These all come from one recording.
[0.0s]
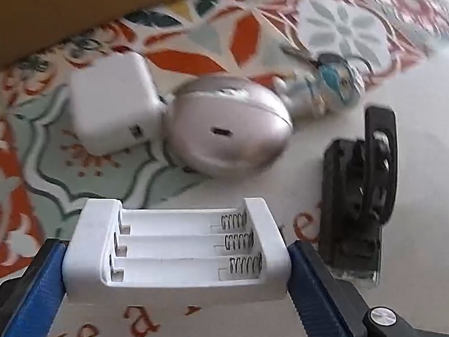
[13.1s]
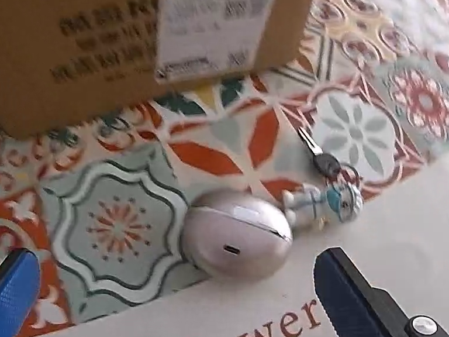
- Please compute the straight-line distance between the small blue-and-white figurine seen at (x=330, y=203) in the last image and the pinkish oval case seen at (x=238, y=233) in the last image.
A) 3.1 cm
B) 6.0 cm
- B
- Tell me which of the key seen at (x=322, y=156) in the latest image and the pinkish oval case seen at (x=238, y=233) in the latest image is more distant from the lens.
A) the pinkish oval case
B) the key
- B
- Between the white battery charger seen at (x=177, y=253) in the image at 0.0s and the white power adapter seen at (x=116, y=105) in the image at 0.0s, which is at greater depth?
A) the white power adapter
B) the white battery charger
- A
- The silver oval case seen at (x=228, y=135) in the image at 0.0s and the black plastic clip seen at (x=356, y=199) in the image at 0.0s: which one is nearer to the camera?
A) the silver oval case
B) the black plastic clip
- B
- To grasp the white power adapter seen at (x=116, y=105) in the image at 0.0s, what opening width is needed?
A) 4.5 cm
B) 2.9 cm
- A
